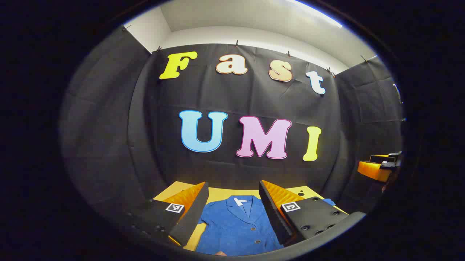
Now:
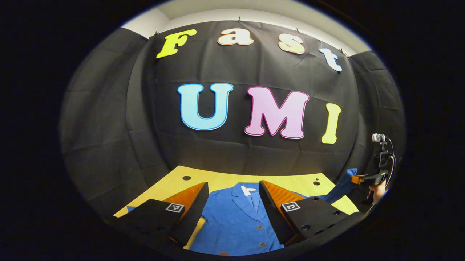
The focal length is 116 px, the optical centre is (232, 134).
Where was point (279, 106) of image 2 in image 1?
[265, 133]
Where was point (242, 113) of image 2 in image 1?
[235, 138]
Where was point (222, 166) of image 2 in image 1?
[216, 182]
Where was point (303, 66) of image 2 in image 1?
[289, 94]
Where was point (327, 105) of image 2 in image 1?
[308, 128]
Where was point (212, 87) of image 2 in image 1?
[209, 115]
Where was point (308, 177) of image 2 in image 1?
[293, 189]
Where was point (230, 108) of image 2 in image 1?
[224, 134]
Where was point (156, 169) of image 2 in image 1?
[154, 184]
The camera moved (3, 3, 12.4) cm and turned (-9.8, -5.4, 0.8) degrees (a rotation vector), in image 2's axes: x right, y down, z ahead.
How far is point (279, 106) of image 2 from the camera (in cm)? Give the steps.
Match in image 1: (265, 133)
Lens distortion: too large to triangulate
Depth by eye ≈ 58.1 cm
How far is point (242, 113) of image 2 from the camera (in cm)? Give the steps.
Match in image 1: (235, 138)
Lens distortion: small
Corrected for the turn = (235, 138) rotated by (9.8, 5.4, -0.8) degrees = (246, 118)
Disparity in y = 118 - 113 = 5 px, too small to triangulate
Depth by eye ≈ 62.0 cm
